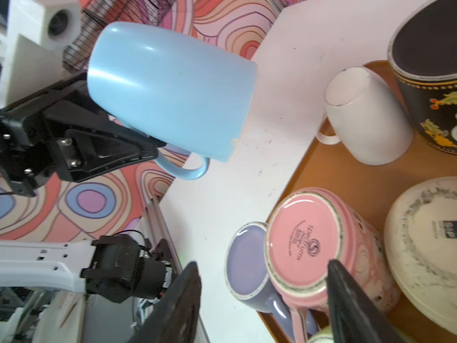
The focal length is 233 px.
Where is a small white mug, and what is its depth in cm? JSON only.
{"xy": [368, 117], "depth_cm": 24.9}
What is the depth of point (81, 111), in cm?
18.3
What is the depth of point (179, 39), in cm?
15.9
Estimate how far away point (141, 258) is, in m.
0.45
